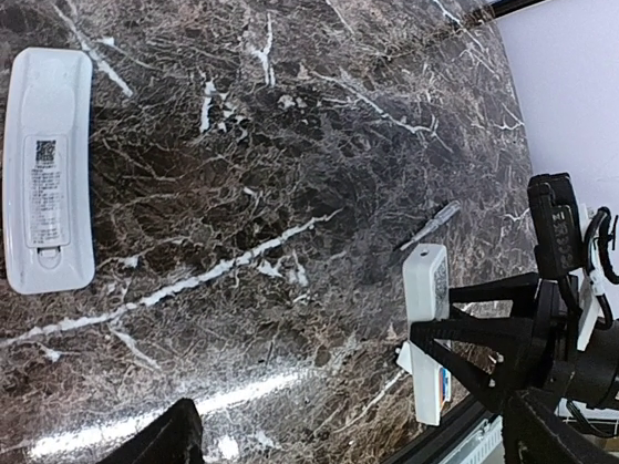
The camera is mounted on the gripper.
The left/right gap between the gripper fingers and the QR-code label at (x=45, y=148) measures 151 millimeters left.
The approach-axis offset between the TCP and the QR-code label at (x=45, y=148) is 84 millimeters.
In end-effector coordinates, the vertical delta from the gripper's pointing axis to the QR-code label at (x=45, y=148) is 60 millimeters up.
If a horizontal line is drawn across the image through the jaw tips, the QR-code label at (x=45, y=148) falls above it.
